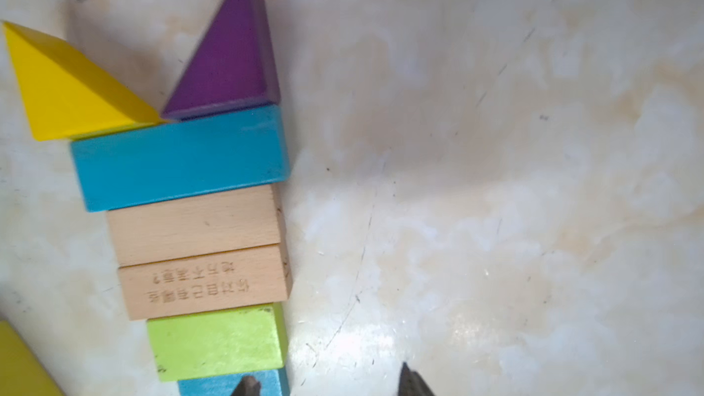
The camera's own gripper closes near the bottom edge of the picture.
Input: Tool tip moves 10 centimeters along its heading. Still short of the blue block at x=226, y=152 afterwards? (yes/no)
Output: no
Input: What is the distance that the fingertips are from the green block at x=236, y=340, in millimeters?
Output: 72 millimeters
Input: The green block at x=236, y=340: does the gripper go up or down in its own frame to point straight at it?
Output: down
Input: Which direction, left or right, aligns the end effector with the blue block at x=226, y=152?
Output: left
